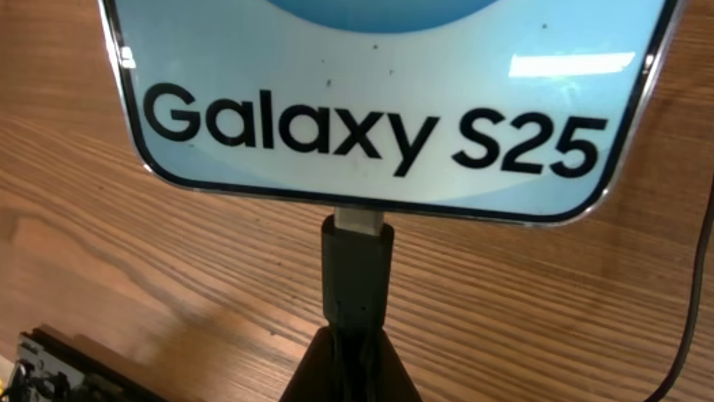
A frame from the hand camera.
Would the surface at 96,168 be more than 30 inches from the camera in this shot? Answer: no
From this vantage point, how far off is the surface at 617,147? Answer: approx. 2 inches
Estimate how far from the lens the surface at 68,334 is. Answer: approx. 19 inches
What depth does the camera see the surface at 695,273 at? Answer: approx. 11 inches
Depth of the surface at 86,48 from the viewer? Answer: approx. 18 inches
